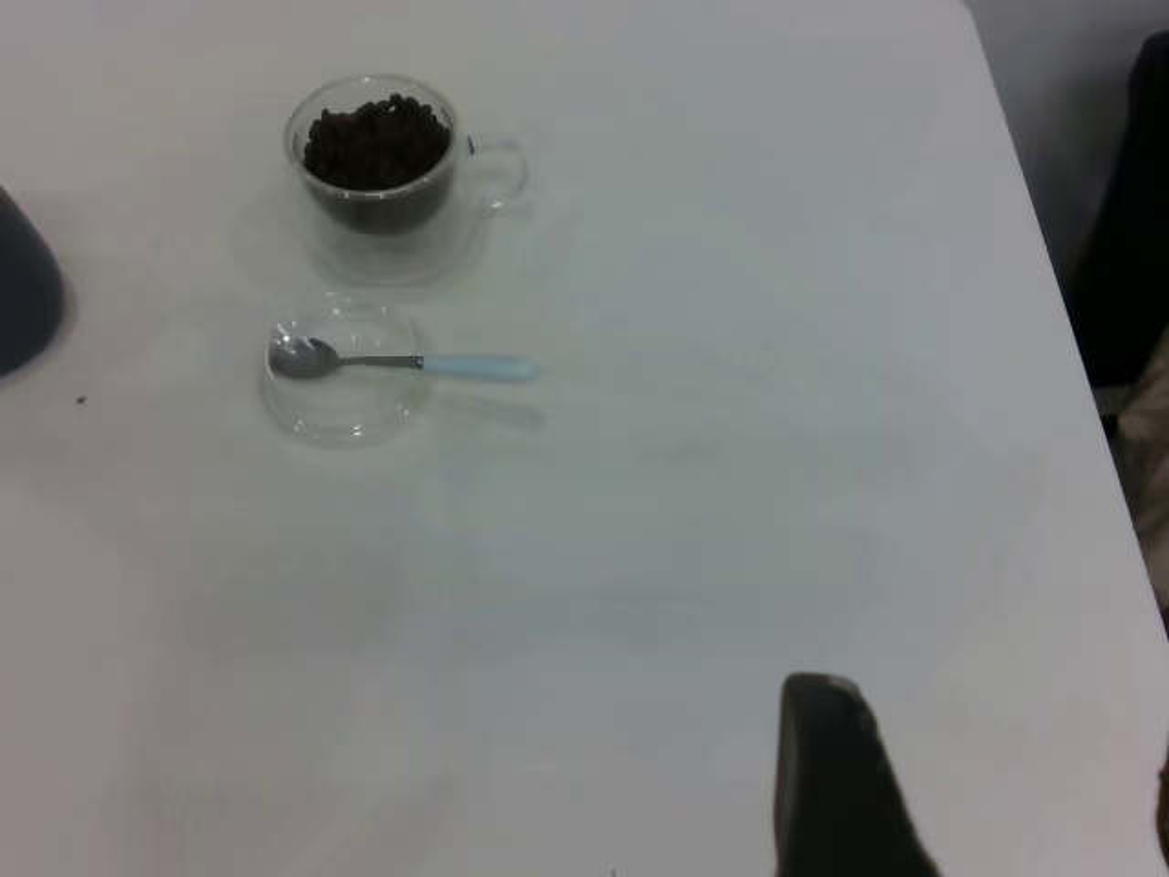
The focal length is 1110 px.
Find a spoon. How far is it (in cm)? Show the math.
Position in the image: (294, 357)
Edge pixels: (269, 357), (530, 360)
Apparent span = sqrt((530 - 269)**2 + (360 - 357)**2) = 261 px
True span ~ 13.2 cm
Depth = focal length * true span / apparent span = 1110 * 13.2 / 261 = 56.1 cm
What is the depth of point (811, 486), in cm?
53.5
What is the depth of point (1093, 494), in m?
0.535
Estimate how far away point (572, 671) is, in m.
0.484
